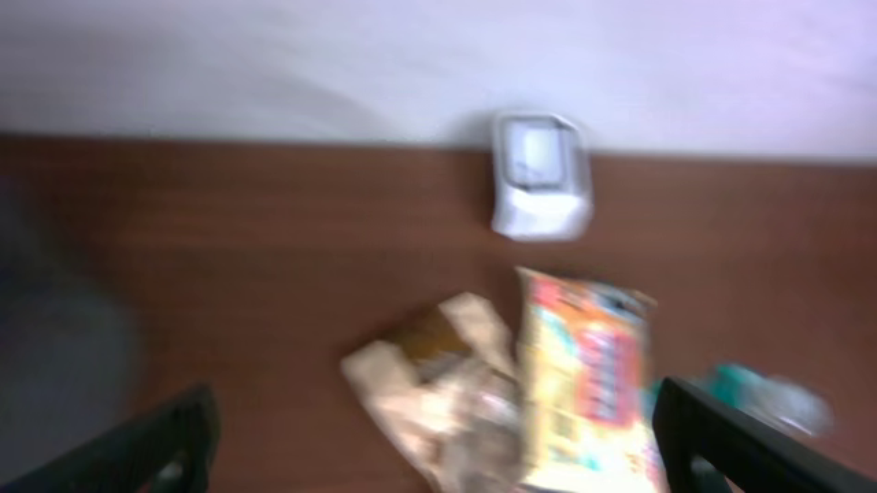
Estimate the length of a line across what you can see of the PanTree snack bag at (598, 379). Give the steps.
Physical size ≈ 11.2 cm
Opposite edges: (521, 381), (643, 379)
Apparent size = √((643 − 521)² + (381 − 379)²) = 122 px
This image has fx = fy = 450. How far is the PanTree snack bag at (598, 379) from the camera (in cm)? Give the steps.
Depth = focal length × physical size / apparent size = 450 × 11.2 / 122 = 41.3 cm
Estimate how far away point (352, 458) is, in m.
0.409
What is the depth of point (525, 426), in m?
0.407
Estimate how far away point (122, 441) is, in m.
0.068
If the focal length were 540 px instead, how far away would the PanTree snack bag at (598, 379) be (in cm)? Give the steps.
Depth = focal length × physical size / apparent size = 540 × 11.2 / 122 = 49.6 cm
